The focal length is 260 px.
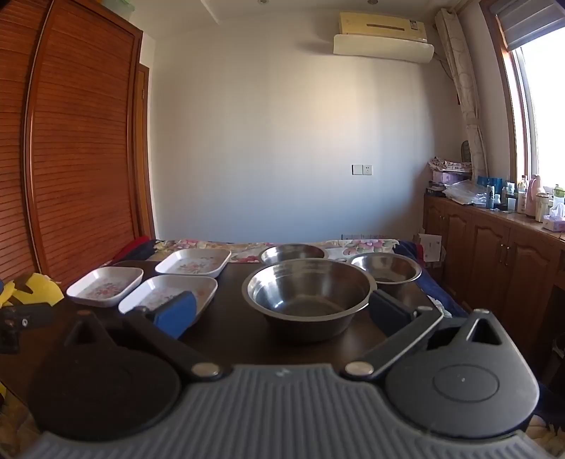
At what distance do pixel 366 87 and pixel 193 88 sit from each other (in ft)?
5.160

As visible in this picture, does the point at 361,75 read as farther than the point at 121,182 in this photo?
Yes

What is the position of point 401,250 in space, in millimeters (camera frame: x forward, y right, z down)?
(1328, 641, 106)

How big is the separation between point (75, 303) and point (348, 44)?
234.7cm

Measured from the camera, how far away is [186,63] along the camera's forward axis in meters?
2.026

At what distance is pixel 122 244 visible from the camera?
1217mm

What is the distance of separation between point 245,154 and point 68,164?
1553 millimetres

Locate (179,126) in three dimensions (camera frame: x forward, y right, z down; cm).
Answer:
(217.3, -98.5, -98.7)

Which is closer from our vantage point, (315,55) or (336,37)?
(336,37)

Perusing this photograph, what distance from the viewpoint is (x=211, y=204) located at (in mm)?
2315

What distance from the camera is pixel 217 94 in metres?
2.083

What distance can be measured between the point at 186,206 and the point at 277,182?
884 mm

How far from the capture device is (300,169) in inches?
85.92

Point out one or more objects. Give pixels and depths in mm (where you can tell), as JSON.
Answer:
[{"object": "large bowl", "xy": [307, 291], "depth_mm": 404}, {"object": "plates", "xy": [170, 293]}]

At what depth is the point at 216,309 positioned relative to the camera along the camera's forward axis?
0.388m

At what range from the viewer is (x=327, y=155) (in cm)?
213.4

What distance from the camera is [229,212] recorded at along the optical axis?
231.5 cm

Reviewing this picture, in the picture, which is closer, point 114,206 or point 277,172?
point 114,206
